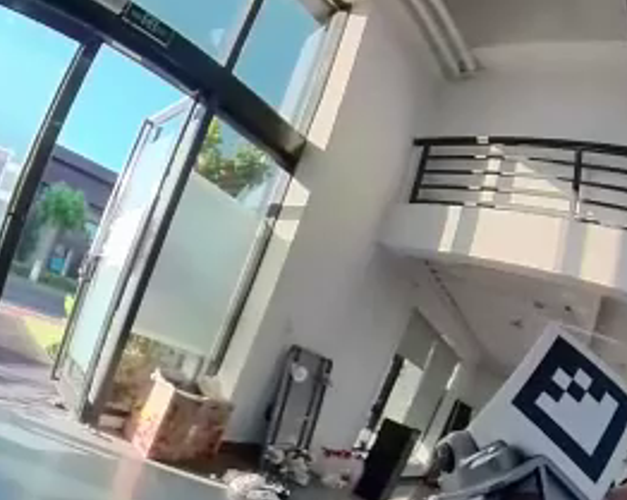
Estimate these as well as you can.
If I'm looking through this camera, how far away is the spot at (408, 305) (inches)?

About 177.3 in from the camera.

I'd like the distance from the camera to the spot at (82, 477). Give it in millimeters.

That's 1226 mm.

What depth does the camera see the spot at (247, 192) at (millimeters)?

It's about 2991 mm away.

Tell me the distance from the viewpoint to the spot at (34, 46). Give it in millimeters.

Close to 1693 mm.

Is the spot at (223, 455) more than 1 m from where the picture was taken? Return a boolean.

true

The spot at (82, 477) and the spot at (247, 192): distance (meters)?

It comes to 2.392 m.

